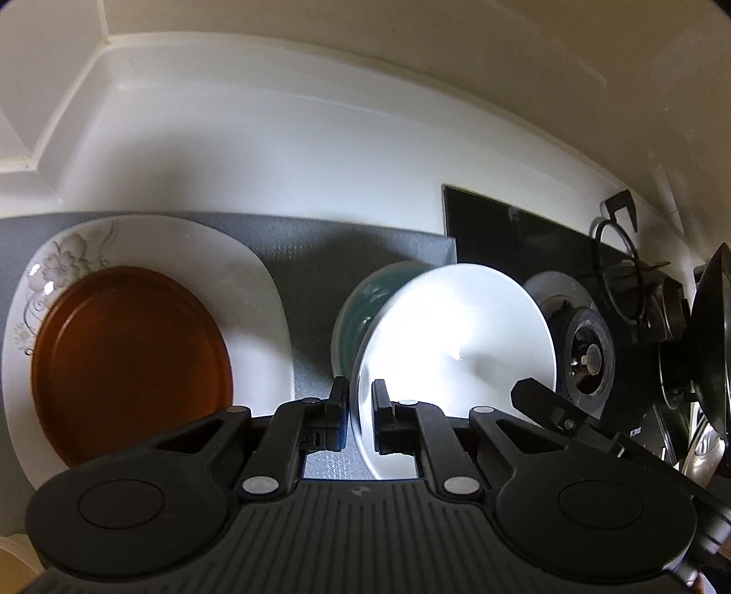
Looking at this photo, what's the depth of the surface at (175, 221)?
Looks like 18.9 cm.

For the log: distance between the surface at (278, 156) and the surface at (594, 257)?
They're about 41.5 cm apart.

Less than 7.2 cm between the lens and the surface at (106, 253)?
Nope

